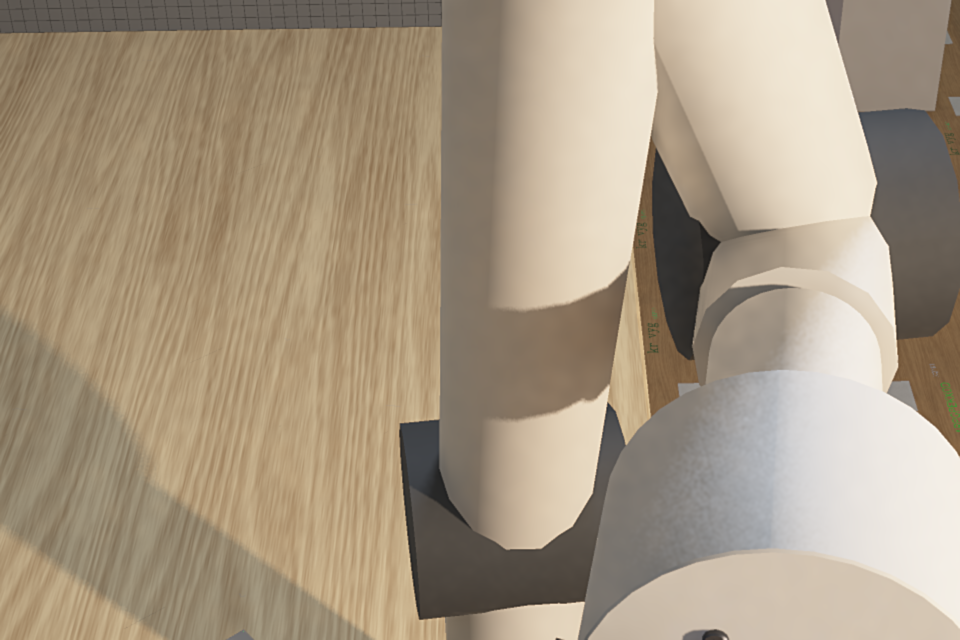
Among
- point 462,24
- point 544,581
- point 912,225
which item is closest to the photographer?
point 462,24

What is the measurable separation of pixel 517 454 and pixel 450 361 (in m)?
0.04

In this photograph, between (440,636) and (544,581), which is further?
(440,636)

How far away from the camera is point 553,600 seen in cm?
56.5

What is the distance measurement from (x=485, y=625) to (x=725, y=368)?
0.21 metres

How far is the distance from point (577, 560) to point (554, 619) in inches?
1.44

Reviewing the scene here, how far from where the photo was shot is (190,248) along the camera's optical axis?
3.292ft

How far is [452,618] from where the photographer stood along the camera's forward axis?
0.59 metres

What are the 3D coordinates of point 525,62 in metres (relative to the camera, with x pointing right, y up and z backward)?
(0.010, 0.054, -0.361)

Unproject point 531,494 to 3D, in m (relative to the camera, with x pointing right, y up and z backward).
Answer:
(0.016, -0.053, -0.518)

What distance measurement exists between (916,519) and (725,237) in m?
0.15

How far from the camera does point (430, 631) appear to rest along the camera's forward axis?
29.62 inches

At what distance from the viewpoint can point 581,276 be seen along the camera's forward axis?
42.7 centimetres

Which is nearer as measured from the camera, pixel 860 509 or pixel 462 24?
pixel 860 509

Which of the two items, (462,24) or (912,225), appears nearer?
(462,24)

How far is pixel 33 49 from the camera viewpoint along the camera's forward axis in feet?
3.99

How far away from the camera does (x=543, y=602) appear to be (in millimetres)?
568

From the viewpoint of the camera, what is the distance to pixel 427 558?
21.50 inches

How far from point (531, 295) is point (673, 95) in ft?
0.22

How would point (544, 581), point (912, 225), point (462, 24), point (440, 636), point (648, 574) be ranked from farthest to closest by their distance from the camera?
point (440, 636) > point (544, 581) > point (912, 225) > point (462, 24) > point (648, 574)

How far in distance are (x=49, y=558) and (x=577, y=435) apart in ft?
1.25

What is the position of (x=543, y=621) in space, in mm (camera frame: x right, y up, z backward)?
(21, -102, -579)

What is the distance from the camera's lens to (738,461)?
12.72 inches
